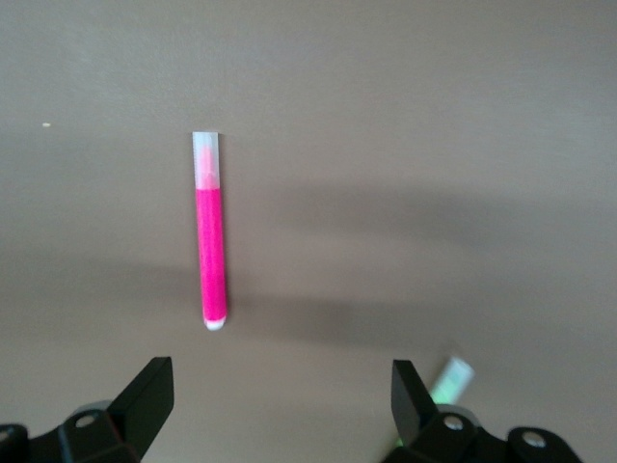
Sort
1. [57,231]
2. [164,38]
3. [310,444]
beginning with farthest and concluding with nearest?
[310,444]
[57,231]
[164,38]

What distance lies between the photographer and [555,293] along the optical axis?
272 millimetres

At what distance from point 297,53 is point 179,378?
24.5 cm

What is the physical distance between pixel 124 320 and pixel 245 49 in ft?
0.671

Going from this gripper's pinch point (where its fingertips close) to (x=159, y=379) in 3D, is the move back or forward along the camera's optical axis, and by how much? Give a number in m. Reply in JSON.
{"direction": "back", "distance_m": 0.028}

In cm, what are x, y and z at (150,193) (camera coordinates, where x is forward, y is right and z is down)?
(24.7, -10.6, -2.6)

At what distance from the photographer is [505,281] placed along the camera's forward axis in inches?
10.57

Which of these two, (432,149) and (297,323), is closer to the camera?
(432,149)

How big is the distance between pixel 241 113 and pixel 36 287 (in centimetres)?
19.1

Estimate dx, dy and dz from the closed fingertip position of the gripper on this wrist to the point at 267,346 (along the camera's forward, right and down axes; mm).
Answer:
(114, -21, 25)

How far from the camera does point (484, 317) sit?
0.275 m

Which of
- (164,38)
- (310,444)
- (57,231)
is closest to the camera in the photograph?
(164,38)

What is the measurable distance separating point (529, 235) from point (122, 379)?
0.317 metres

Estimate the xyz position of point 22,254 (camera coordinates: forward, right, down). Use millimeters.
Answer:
(256, -199, 15)

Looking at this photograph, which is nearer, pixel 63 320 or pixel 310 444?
pixel 63 320

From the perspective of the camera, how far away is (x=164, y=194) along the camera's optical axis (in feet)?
0.812

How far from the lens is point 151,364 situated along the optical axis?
14.0 cm

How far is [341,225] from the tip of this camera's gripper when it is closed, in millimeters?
117

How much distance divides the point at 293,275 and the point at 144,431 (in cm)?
15.2

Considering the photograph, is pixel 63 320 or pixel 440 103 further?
pixel 63 320

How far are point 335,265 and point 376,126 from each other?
0.097 meters

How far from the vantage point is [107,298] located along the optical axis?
265 millimetres

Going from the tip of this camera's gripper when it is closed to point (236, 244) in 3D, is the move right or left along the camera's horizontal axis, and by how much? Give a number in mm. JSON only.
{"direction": "left", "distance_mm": 40}

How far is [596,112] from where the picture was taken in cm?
24.0

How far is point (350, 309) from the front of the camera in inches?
10.67

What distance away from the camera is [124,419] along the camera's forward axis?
113mm

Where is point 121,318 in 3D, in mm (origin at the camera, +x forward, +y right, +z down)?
(269, -137, 62)
